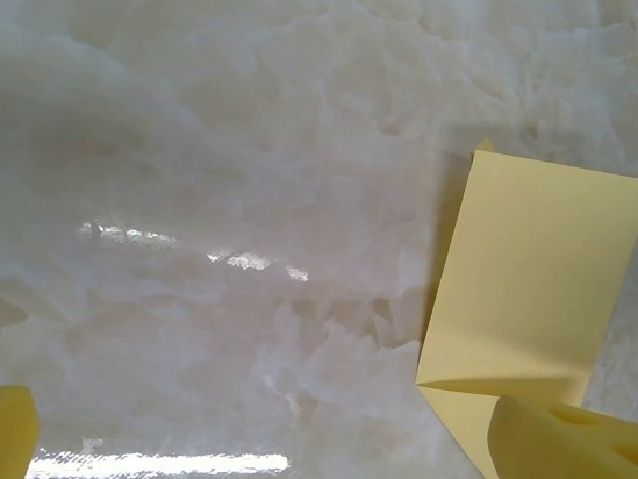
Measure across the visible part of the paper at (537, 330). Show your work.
True size ≈ 6.6 cm
Edges: (434, 303), (598, 347)
Apparent size = √((598 − 434)² + (347 − 303)²) = 170 px
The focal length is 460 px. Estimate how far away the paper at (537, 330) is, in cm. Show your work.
Distance = focal length × true size / apparent size = 460 × 6.6 / 170 = 17.9 cm
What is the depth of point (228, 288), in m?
0.152
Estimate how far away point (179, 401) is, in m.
0.149
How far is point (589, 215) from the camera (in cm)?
17.2
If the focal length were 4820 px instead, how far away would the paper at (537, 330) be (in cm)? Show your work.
Distance = focal length × true size / apparent size = 4820 × 6.6 / 170 = 187.1 cm
